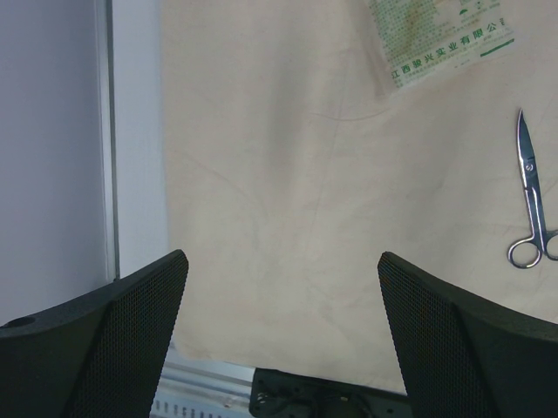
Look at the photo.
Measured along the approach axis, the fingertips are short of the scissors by 3.3 in.
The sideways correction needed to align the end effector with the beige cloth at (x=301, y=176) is 0.6 in to the right.
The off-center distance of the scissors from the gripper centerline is 8.4 in to the right.
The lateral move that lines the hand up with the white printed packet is 3.7 in to the right.
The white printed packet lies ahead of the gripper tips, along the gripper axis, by 5.9 in.
